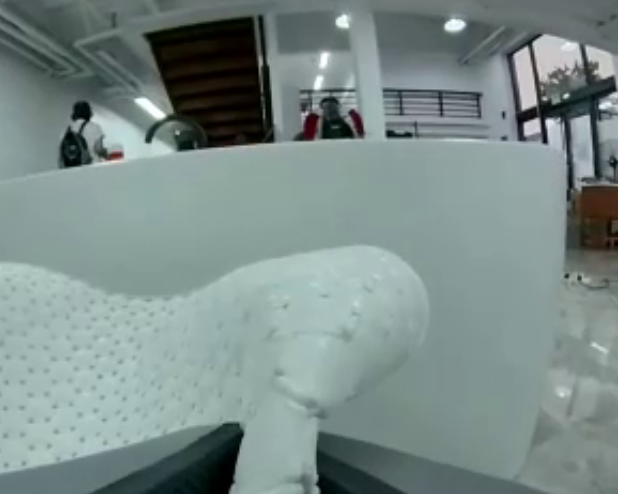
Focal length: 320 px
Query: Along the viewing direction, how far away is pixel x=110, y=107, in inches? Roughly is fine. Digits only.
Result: 169
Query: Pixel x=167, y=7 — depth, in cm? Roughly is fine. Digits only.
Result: 280
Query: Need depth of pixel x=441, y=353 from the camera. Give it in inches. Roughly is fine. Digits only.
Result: 17
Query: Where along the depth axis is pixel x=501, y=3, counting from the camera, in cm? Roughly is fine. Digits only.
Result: 302
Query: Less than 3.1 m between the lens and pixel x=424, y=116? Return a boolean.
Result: False
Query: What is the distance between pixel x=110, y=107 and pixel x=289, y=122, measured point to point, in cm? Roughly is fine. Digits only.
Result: 311
